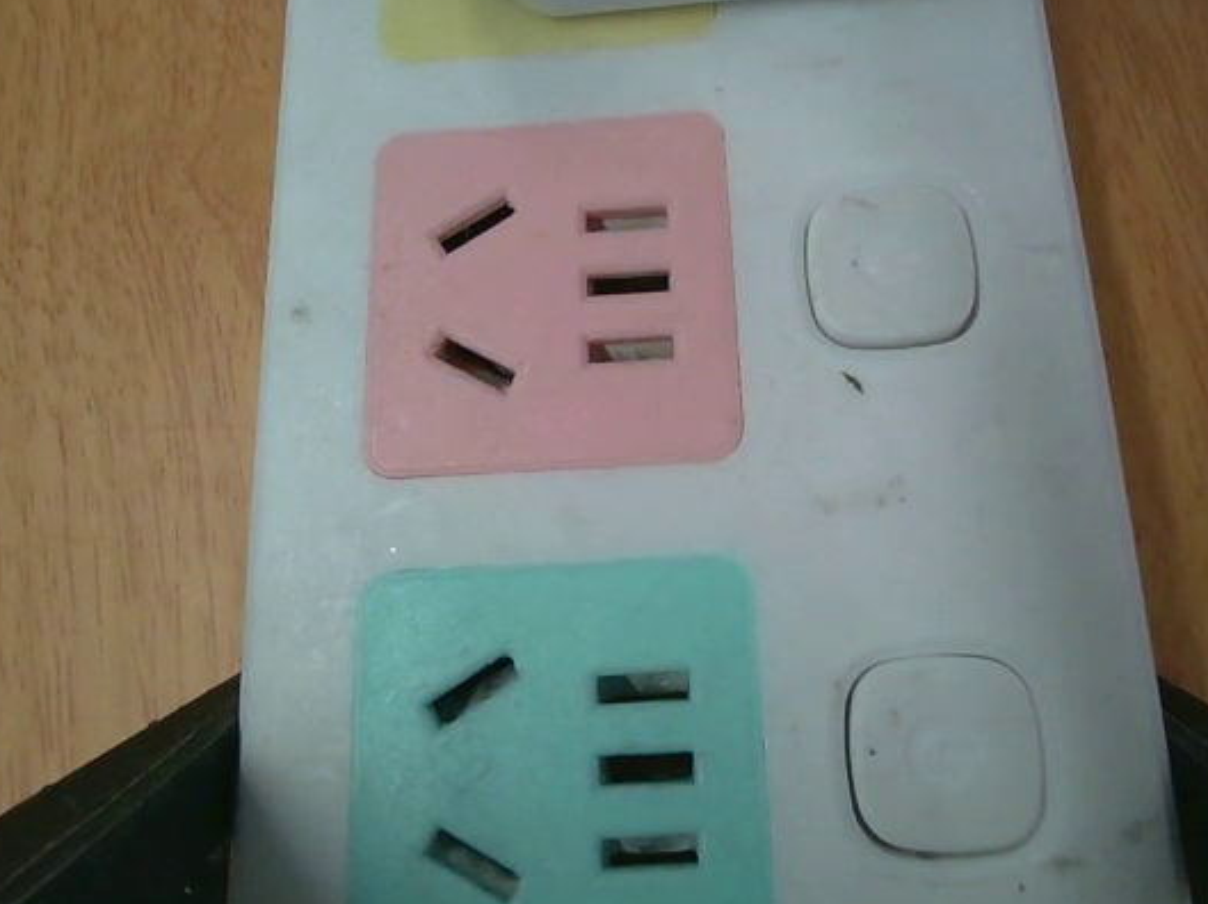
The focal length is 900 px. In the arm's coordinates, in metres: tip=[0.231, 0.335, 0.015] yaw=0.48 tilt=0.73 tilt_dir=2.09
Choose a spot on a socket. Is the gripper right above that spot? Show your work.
Socket: pixel (562, 791)
Going straight down, the gripper lands at: (695, 713)
Error right in the image ~ -0.010 m
Error up in the image ~ -0.004 m
Image right, in the arm's axes = (cos(yaw), sin(yaw)) = (cos(0.48), sin(0.48)) = (0.887, 0.462)
Image up, in the arm's axes = (-sin(yaw), cos(yaw)) = (-0.462, 0.887)
Move = error right * image right + error up * image up = -0.010 * (0.887, 0.462) + (-0.004) * (-0.462, 0.887) = (-0.007, -0.008) m
New position = tip + move = (0.231, 0.335) + (-0.007, -0.008) = (0.224, 0.327) m
Distance to move = sqrt((-0.007)**2 + (-0.008)**2) = 0.011 m
Lined up (within 0.02 m)? 0.011 < 0.02, so yes
